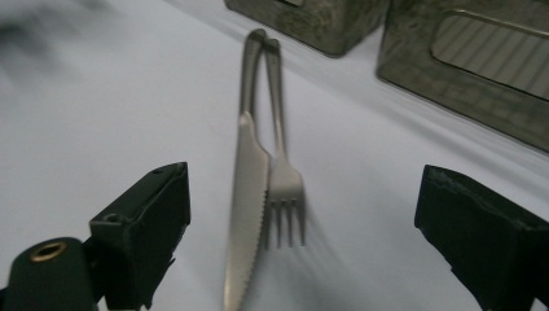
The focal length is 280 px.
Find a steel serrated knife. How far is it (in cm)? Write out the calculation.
Position in the image: (253, 157)
Edge pixels: (236, 169), (267, 172)
Span in pixels = sqrt((267 - 236)**2 + (172 - 169)**2) = 31 px
Actual span ~ 1.9 cm
Distance from the camera = focal length * actual span / span in pixels = 280 * 1.9 / 31 = 17.2 cm
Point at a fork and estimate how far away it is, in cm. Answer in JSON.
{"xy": [286, 189], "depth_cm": 16.0}
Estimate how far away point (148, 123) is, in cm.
20.8
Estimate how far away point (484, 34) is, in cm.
14.5
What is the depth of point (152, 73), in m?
0.243
